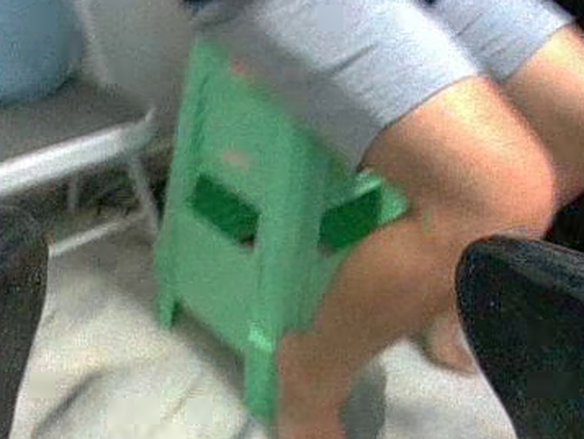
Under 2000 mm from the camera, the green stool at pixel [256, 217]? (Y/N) Y.
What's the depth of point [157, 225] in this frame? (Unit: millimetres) Point [157, 225] sits about 1226 mm away.
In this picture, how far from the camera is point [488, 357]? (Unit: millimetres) That's 100 mm.
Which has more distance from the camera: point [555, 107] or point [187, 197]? The farther one is point [187, 197].
